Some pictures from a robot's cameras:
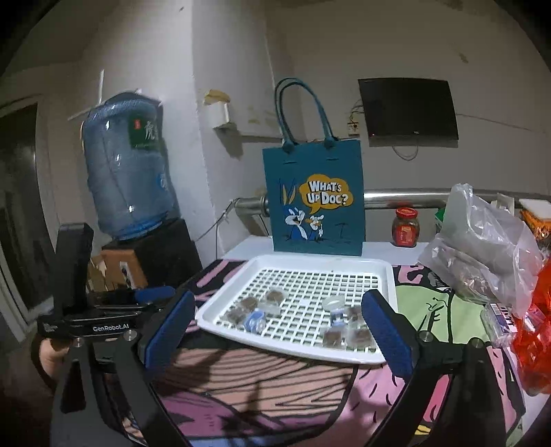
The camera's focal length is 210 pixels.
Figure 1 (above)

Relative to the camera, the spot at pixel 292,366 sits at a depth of 9.9 in.
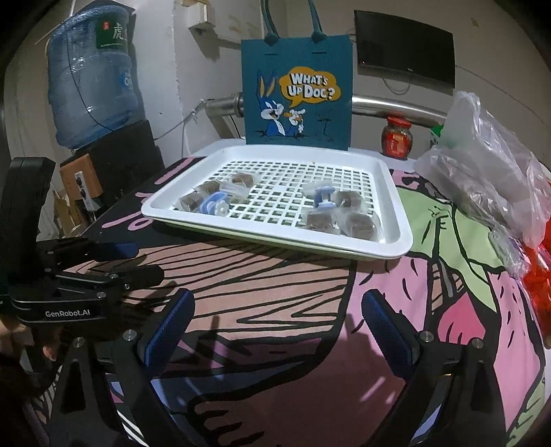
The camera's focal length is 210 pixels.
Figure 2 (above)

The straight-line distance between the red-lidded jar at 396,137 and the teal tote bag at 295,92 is 10.4 in.
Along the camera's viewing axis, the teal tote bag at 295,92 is 16.4 in out.
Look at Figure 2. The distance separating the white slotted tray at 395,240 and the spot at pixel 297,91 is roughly 16.2 in.
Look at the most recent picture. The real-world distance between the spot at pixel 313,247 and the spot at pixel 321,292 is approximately 1.6 in.
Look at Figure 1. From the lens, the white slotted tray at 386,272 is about 14.6 in away.
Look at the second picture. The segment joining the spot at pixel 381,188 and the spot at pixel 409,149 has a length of 10.5 in.
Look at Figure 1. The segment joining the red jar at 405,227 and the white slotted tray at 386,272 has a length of 8.0 in.
